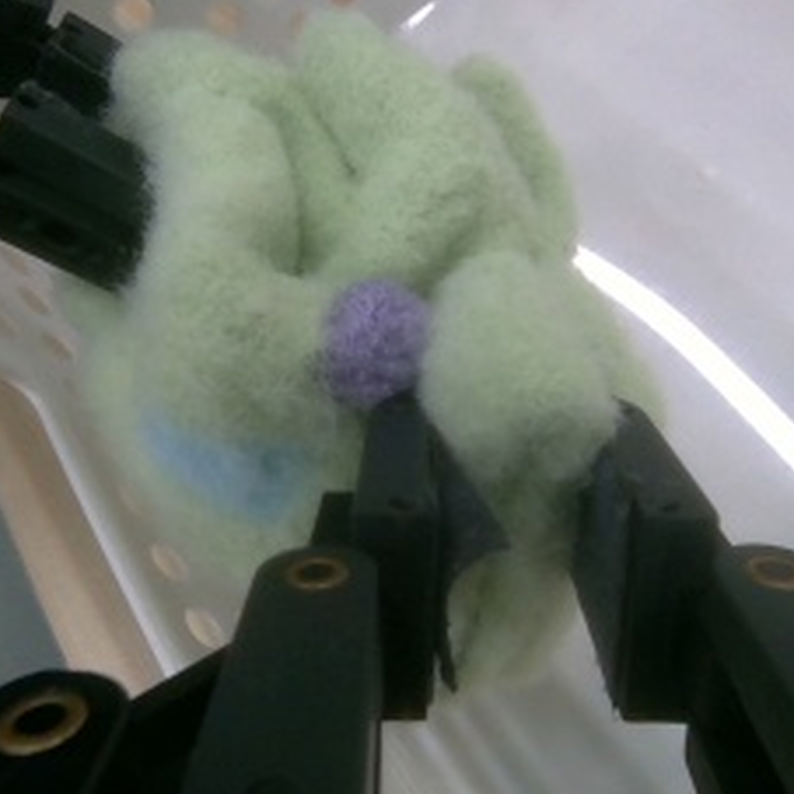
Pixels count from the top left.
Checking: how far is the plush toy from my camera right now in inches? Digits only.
3.5
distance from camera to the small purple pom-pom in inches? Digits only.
3.4
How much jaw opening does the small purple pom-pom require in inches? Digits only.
0.4
